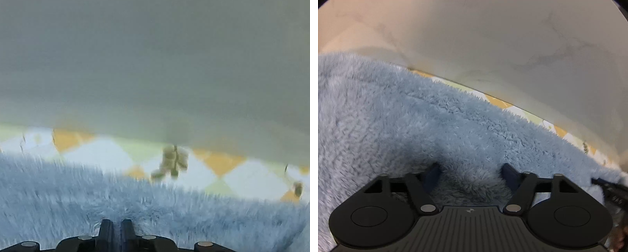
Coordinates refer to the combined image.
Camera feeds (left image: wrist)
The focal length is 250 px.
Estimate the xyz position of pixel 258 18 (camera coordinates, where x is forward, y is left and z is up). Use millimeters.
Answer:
(165, -80, 82)

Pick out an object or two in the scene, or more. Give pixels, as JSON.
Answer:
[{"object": "pants", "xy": [13, 211]}, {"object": "patterned cloth", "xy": [186, 162]}]

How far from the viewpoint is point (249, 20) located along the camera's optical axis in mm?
168

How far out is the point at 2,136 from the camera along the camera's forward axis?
0.239 m

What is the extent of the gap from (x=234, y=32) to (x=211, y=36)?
1.9 cm

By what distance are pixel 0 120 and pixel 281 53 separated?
0.297m

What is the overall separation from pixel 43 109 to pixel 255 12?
215mm

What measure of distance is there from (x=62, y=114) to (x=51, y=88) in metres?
0.030

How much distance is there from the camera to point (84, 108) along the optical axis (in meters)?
0.232

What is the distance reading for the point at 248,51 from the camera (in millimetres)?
184

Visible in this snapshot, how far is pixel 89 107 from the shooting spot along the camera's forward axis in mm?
231

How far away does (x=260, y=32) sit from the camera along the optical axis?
172mm

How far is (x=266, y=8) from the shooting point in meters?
0.158

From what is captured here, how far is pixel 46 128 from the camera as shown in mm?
247

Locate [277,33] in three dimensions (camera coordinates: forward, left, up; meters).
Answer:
(0.169, -0.097, 0.074)
